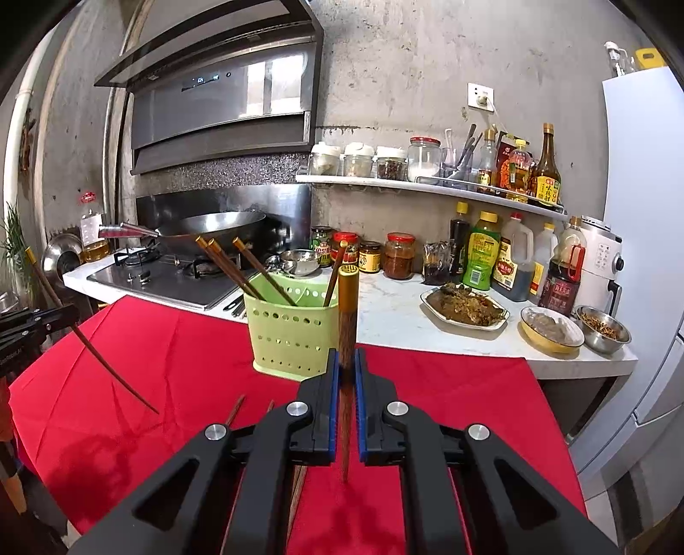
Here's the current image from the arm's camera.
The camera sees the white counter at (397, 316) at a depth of 586 millimetres.
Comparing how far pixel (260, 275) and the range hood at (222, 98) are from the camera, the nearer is pixel (260, 275).
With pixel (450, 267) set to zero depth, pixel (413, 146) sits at -133 millimetres.
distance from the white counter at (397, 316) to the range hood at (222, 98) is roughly 917 millimetres
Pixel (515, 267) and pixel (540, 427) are 527 millimetres apart.
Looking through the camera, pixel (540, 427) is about 270 millimetres away.
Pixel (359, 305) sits 626 millimetres from the camera.
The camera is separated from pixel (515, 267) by 664 millimetres.
